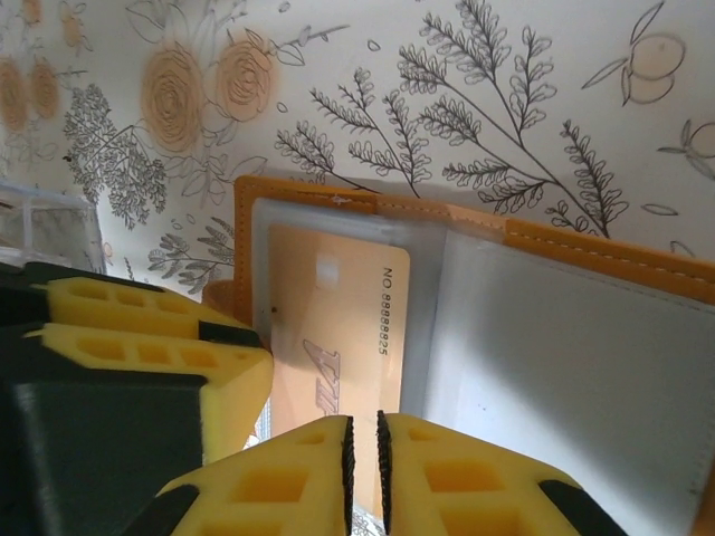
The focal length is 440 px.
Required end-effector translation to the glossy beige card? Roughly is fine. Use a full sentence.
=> Measured from the fingertips in the gripper frame, the glossy beige card lies 7 mm to the left, 13 mm up and 43 mm forward.
